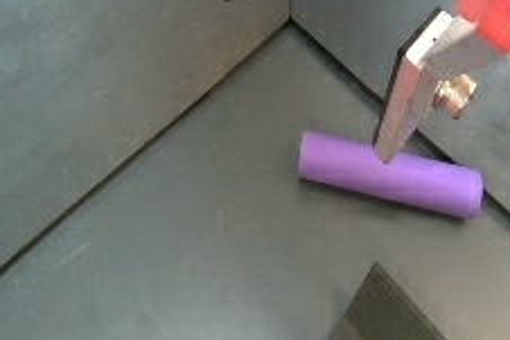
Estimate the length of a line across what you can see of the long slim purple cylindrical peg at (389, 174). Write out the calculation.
Physical size ≈ 14.7 cm
Edge pixels: (301, 152), (480, 197)
Size in pixels = √((480 − 301)² + (197 − 152)²) = 185 px
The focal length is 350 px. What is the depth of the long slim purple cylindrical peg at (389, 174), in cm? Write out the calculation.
Distance from the camera = focal length × physical size / size in pixels = 350 × 14.7 / 185 = 27.8 cm
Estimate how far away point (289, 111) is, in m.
0.359
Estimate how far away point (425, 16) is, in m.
0.335
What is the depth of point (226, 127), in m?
0.350
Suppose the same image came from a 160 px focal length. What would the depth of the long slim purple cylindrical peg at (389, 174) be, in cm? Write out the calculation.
Distance from the camera = focal length × physical size / size in pixels = 160 × 14.7 / 185 = 12.7 cm
